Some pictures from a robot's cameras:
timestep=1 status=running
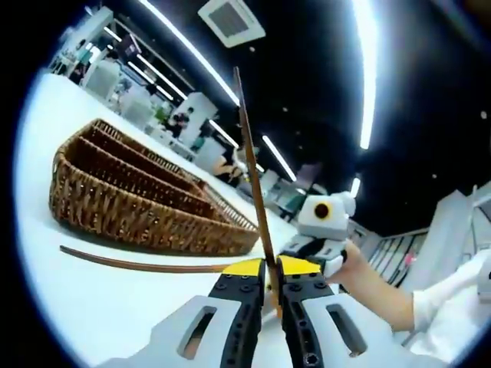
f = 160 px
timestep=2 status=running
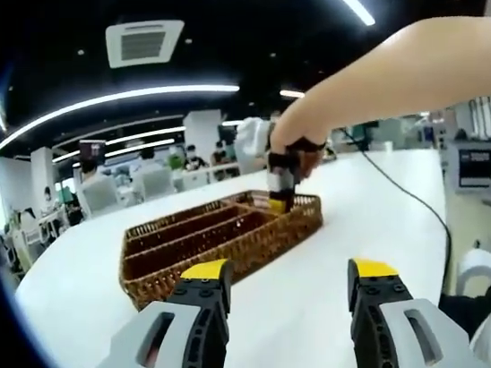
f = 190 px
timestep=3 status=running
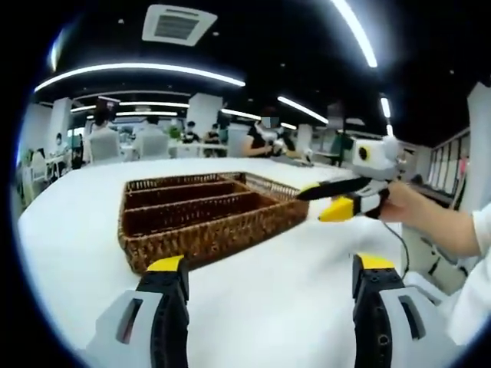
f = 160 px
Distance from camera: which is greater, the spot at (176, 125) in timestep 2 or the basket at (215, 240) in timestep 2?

The spot at (176, 125) in timestep 2

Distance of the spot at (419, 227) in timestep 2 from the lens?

Roughly 19.7 cm

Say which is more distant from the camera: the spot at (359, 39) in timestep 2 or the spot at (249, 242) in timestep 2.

The spot at (359, 39) in timestep 2

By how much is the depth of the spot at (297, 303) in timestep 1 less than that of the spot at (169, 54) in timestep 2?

171.1 cm

